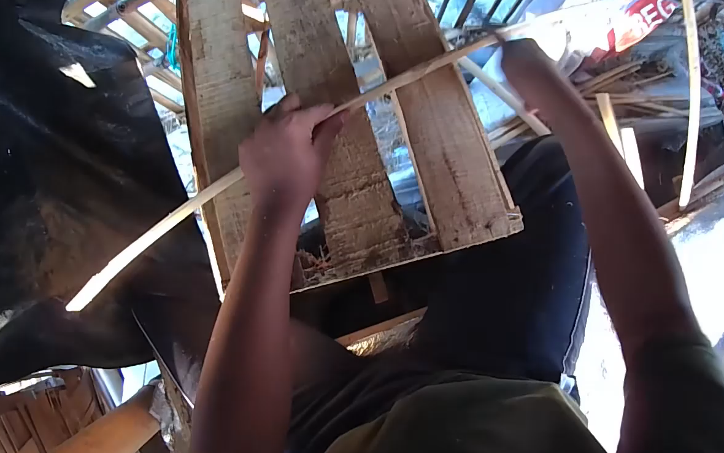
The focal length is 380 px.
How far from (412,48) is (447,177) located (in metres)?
0.170

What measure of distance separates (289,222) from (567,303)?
36.2 centimetres

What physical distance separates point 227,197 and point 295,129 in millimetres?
117

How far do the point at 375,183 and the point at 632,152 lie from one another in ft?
1.611

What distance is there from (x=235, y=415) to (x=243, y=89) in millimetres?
355

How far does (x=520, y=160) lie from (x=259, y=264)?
0.449 metres

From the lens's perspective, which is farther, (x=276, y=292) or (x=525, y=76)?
(x=525, y=76)

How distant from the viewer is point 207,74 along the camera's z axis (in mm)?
415

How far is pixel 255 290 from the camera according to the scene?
320mm

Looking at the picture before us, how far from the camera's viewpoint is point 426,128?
41.6 cm

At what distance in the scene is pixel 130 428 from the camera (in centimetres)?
45.1

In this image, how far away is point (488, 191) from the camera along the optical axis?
405 millimetres

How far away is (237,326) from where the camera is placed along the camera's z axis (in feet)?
0.993

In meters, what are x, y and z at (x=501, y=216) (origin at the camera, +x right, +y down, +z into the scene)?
(0.156, -0.012, 0.401)

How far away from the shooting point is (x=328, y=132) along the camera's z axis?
38.6 centimetres

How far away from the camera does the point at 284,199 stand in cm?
34.8

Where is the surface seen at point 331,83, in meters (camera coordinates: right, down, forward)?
(-0.036, -0.169, 0.421)

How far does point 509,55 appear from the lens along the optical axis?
1.236ft

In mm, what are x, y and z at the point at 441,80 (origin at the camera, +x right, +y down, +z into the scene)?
(96, -179, 428)
